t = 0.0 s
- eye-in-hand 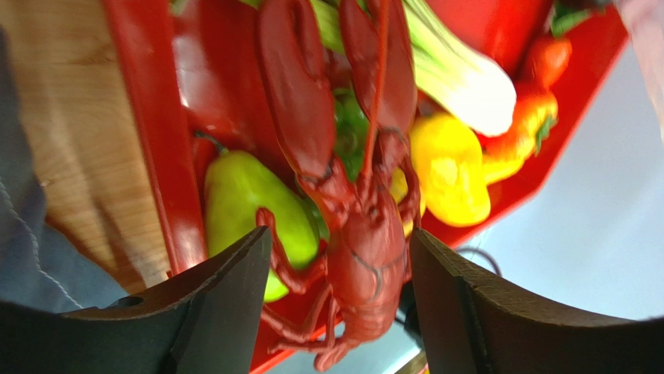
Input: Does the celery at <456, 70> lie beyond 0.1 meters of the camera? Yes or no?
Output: yes
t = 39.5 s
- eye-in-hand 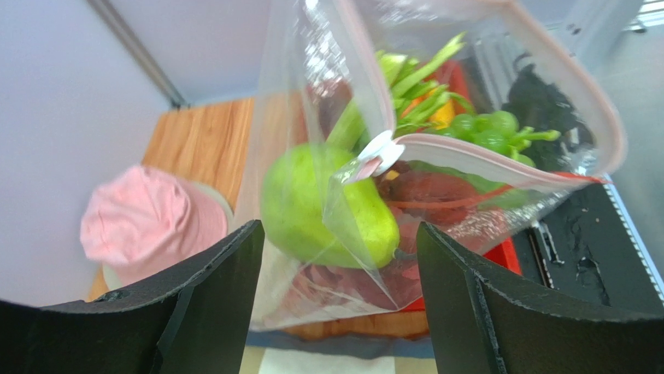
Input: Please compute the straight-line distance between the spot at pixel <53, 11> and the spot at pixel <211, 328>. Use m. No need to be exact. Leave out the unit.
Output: 0.78
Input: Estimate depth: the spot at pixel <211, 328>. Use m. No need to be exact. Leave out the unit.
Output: 0.09
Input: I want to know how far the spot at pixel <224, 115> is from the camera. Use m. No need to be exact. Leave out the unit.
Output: 0.82
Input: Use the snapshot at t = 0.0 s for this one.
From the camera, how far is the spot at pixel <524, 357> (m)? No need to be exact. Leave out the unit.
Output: 0.05
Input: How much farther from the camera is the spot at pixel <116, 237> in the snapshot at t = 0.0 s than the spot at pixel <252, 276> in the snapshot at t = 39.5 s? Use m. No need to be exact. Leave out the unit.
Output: 0.08
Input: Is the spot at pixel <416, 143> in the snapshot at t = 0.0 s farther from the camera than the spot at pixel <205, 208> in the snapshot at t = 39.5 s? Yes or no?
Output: no
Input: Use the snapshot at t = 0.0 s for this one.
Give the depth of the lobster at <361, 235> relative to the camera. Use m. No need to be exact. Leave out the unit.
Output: 0.20
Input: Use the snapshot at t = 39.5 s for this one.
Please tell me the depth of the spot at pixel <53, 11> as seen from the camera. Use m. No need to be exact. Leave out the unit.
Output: 0.63
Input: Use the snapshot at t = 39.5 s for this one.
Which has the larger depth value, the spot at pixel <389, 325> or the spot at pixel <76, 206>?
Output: spot at pixel <76, 206>
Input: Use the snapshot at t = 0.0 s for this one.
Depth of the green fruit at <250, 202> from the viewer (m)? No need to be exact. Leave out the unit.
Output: 0.19
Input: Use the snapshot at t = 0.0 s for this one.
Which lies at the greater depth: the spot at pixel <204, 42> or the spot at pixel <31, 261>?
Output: spot at pixel <204, 42>
